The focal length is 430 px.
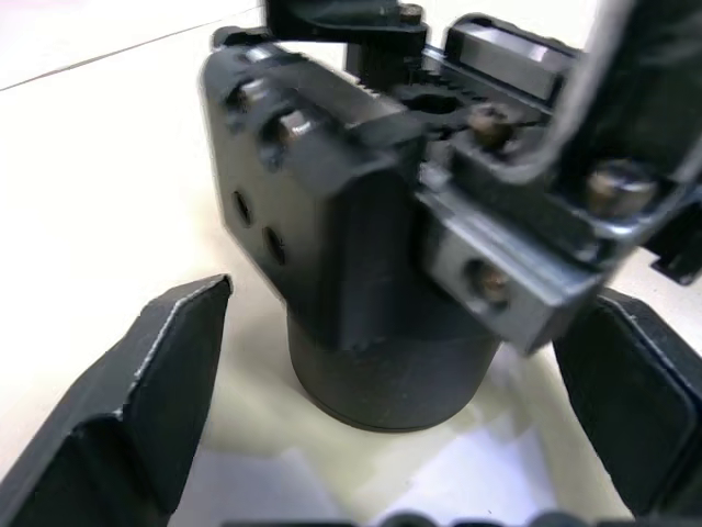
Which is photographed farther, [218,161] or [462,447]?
[462,447]

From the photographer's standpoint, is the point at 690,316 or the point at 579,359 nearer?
the point at 579,359

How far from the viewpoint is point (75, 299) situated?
10.6 centimetres

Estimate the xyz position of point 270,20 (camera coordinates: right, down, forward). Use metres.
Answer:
(-0.011, -0.036, 0.063)

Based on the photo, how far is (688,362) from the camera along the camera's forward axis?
0.199ft

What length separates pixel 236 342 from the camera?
100 millimetres

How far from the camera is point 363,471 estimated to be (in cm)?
8.2

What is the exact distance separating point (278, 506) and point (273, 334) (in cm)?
3.7

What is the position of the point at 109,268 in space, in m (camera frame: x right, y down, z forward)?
(-0.063, 0.002, 0.113)

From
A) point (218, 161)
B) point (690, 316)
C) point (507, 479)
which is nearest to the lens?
point (218, 161)

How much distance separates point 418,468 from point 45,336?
0.09 m

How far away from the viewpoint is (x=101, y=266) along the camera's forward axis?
11.3 cm

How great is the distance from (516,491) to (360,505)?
30 mm

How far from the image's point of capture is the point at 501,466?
0.274ft

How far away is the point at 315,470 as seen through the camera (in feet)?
0.27

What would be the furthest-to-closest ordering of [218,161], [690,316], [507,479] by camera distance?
[690,316] > [507,479] > [218,161]

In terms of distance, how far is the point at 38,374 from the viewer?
3.59 inches

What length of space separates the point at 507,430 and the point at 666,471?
0.106ft

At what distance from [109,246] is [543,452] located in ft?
0.39

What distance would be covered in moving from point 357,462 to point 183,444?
0.108 ft

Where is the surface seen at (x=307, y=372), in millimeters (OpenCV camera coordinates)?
(-8, 22, 83)

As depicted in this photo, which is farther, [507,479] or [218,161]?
[507,479]

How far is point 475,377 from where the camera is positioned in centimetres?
7.8
